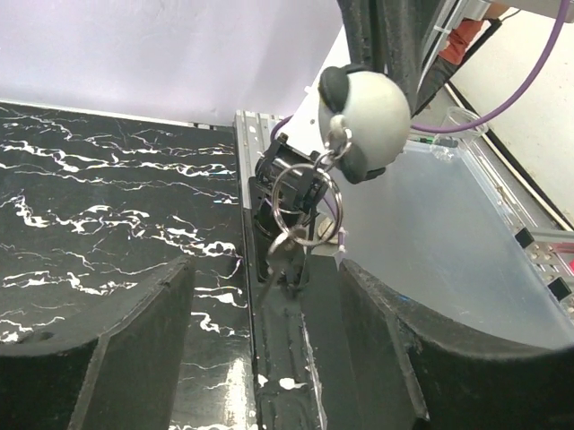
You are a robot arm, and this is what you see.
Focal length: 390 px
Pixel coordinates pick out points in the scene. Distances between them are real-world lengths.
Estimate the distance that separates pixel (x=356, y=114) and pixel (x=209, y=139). About 616 mm.
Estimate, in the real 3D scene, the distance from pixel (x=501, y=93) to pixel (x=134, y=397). About 3102 mm.
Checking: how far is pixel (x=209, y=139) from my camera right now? About 680 mm.
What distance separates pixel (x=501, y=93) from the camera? About 2669 mm.
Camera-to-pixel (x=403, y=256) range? About 610 mm.
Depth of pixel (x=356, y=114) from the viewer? About 94 mm.
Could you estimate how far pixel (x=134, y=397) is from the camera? About 83 mm.
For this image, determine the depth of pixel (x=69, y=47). About 609 mm.
